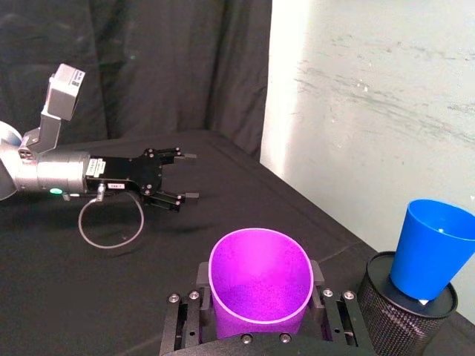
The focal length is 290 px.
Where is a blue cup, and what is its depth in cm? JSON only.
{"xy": [436, 245], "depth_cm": 24.2}
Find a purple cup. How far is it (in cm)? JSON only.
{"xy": [260, 272], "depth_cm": 17.2}
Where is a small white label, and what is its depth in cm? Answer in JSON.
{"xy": [113, 185], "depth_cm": 39.4}
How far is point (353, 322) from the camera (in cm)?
12.8
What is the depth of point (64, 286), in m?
0.37
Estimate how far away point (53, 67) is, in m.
0.66
